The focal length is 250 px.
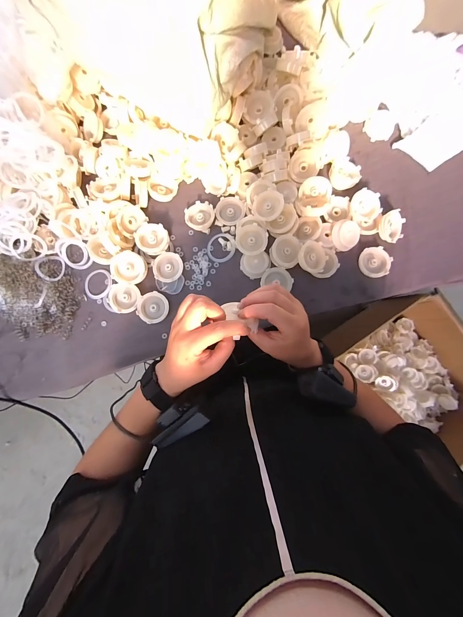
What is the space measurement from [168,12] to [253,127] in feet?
0.637

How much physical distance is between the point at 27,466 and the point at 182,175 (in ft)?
4.685

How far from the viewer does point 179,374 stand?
0.887ft

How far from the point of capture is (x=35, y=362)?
1.493 feet

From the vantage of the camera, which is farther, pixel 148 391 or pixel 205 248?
pixel 205 248

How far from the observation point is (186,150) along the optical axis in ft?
1.428

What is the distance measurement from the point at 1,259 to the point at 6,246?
0.114 feet

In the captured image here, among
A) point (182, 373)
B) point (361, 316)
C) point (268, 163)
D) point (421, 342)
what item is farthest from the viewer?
point (361, 316)

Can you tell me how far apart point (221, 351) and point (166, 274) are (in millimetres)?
230

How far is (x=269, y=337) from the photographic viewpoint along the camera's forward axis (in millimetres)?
294

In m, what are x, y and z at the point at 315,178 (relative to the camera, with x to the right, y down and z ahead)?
(0.147, -0.229, 0.434)

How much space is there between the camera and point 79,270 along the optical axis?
0.461 m

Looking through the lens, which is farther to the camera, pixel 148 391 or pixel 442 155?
pixel 442 155

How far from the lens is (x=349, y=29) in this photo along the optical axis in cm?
44.1

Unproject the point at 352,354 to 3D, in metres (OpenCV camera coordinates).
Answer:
(0.405, 0.155, 0.829)

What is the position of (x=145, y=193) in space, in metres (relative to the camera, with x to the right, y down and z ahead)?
(-0.155, -0.206, 0.443)

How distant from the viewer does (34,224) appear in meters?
0.441

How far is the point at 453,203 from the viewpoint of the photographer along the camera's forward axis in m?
0.453

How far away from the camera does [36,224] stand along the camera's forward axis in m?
0.445

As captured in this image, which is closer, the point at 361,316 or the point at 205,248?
the point at 205,248

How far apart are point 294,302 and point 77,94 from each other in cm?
56.1

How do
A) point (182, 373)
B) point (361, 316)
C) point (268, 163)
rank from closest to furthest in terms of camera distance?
1. point (182, 373)
2. point (268, 163)
3. point (361, 316)

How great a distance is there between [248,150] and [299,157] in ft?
0.313
